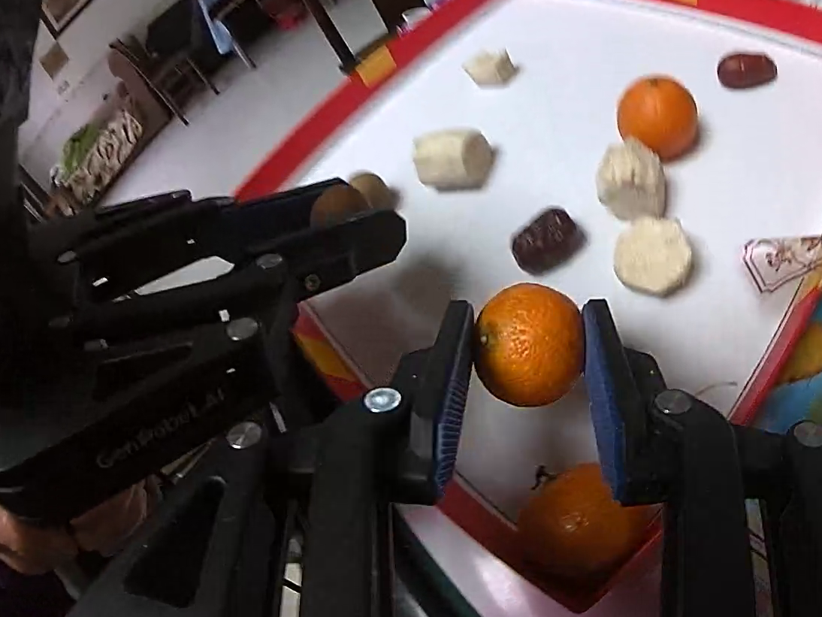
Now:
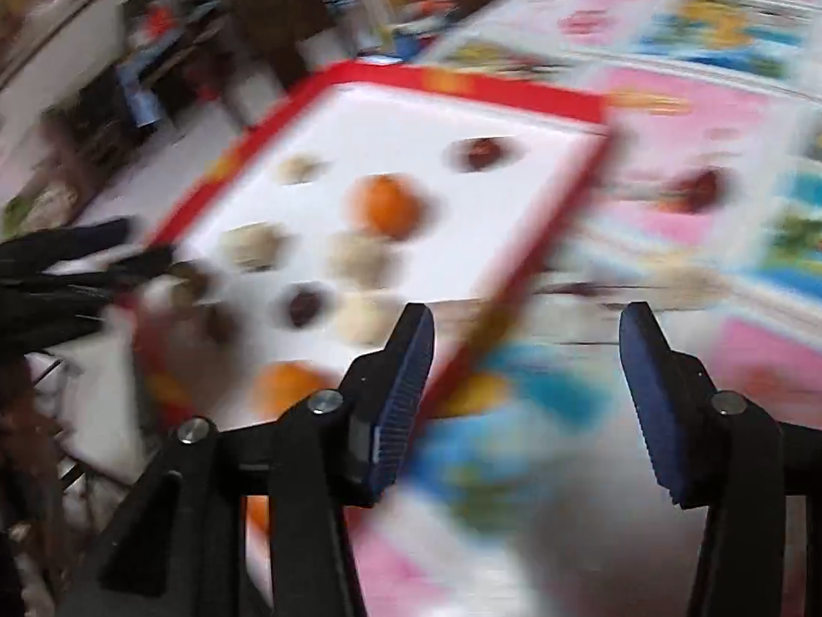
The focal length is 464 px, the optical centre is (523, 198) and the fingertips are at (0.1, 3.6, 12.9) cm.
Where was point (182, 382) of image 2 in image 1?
[345, 346]
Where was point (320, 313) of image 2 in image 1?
[584, 248]
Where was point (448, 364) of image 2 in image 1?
[804, 312]
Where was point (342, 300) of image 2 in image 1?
[618, 232]
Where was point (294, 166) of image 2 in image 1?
[483, 66]
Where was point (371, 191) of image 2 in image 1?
[638, 96]
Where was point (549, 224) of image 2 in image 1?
out of view
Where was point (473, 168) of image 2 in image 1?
[733, 87]
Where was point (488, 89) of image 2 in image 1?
[731, 2]
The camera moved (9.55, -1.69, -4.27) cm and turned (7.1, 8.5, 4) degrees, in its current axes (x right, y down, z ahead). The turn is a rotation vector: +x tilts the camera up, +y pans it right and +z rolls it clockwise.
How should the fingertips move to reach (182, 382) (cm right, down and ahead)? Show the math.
Same point in image 1: (345, 346)
Lens distortion: too large to triangulate
Estimated depth ≈ 19.8 cm
Right of the camera ≈ -19.7 cm
Down from the camera ≈ 10.6 cm
From the fingertips = (right, down, depth) - fingertips = (-19.7, 10.6, 19.8) - (0.1, 3.6, 12.9) = (-19.8, 7.0, 6.9) cm
Would closing now pinch that exact spot? no
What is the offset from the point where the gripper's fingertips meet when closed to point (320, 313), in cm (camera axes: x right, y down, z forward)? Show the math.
Same point in image 1: (584, 248)
Lens distortion: too large to triangulate
Estimated depth ≈ 20.9 cm
Right of the camera ≈ -10.1 cm
Down from the camera ≈ 5.7 cm
From the fingertips = (right, down, depth) - fingertips = (-10.1, 5.7, 20.9) - (0.1, 3.6, 12.9) = (-10.2, 2.1, 8.0) cm
Would closing now pinch that exact spot? no
